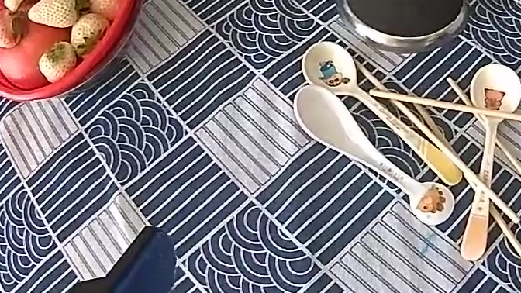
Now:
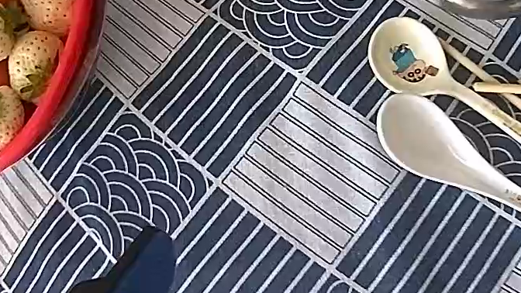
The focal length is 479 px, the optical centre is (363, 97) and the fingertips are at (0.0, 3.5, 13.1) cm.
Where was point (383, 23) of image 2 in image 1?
[316, 45]
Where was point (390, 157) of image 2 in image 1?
[305, 130]
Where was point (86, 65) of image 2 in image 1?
[121, 42]
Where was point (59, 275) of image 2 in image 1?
[68, 181]
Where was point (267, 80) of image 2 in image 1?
[237, 74]
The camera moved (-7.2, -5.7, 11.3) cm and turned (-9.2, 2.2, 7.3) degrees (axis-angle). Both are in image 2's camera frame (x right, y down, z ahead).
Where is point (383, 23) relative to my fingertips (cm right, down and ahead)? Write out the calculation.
In image 1: (316, 45)
Lens distortion: small
Corrected for the turn = (316, 45) rotated by (9.2, -2.2, -7.3) degrees = (284, -27)
Disparity in x = 284 - 383 = -99 px
Pixels from centre = 284 - 363 = -79 px
Depth = (focal length * move right - pixels from centre * move ahead) / disparity = (479 * (-7.2) - (-79) * 11.3) / (-99) = (-3448.8 - (-892.7)) / (-99) = -2556.1 / (-99) = 25.8 cm
Right of the camera = (x - centre x) * depth / focal length = (383 - 363) * 25.8 / 479 = 1.1 cm
Down from the camera = (y - centre y) * depth / focal length = (23 - 97) * 25.8 / 479 = -4.0 cm
Offset = (right, down, depth) - fingertips = (1.1, -4.0, 25.8) - (0.0, 3.5, 13.1) = (1.1, -7.5, 12.7) cm
If I closed now, would that point be between the fingertips? no
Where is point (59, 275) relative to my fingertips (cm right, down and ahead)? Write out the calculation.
In image 1: (68, 181)
Lens distortion: too large to triangulate
Depth ≈ 22.1 cm
Right of the camera ≈ -17.6 cm
Down from the camera ≈ 10.3 cm
Offset = (right, down, depth) - fingertips = (-17.6, 10.3, 22.1) - (0.0, 3.5, 13.1) = (-17.6, 6.8, 9.0) cm
If I closed now, would that point be between the fingertips? no
